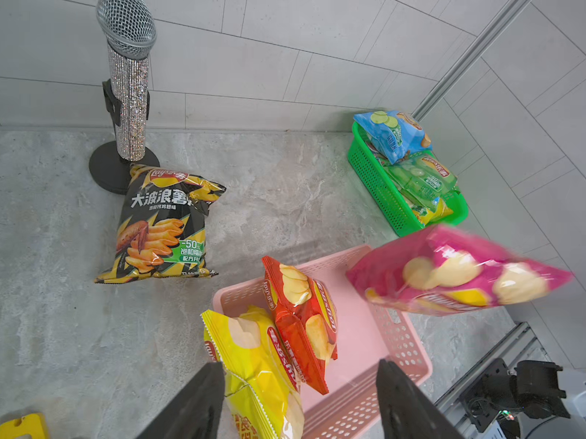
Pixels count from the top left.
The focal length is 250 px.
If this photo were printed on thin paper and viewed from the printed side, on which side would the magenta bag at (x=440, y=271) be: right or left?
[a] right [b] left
a

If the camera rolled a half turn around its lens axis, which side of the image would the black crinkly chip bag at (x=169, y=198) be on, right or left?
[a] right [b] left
a

